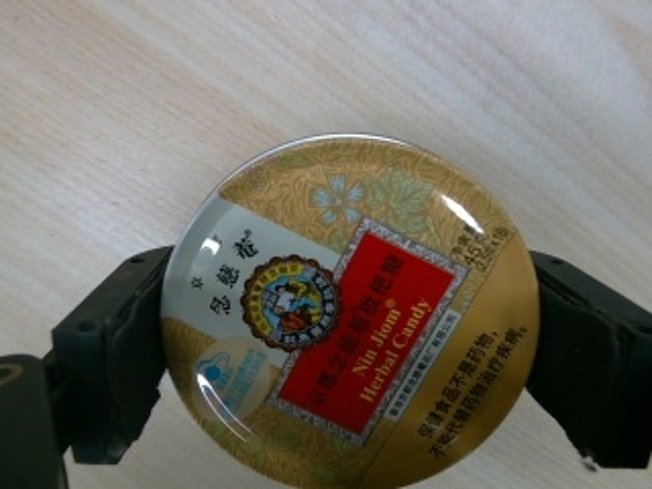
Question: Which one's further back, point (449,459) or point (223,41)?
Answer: point (223,41)

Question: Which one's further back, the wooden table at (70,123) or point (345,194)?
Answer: wooden table at (70,123)

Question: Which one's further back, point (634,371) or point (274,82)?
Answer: point (274,82)

